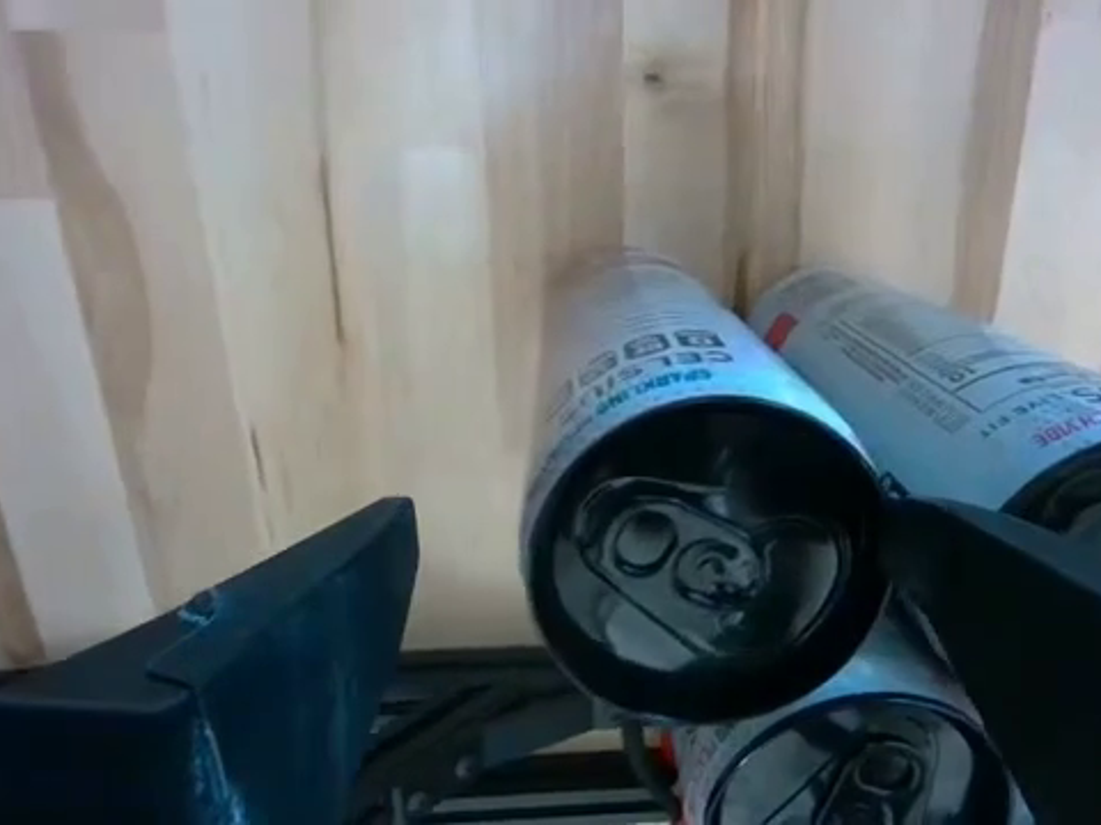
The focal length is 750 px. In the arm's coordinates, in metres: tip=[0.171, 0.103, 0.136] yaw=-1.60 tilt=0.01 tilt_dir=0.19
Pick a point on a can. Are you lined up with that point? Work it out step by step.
Can: at (705, 585)
Going straight down, the gripper lands at: (684, 539)
Gap right in the picture ≈ 0.003 m
Gap up in the picture ≈ -0.007 m
Picture right, in the arm's axes = (cos(yaw), sin(yaw)) = (cos(-1.60), sin(-1.60)) = (-0.029, -1.000)
Picture up, in the arm's axes = (-sin(yaw), cos(yaw)) = (1.000, -0.029)
Move = gap right × picture right + gap up × picture up = 0.003 × (-0.029, -1.000) + (-0.007) × (1.000, -0.029) = (-0.007, -0.003) m
New position = tip + move = (0.171, 0.103) + (-0.007, -0.003) = (0.164, 0.100) m
Distance to move = √((-0.007)² + (-0.003)²) = 0.008 m
Lined up (within 0.02 m)? 0.008 < 0.02, so yes
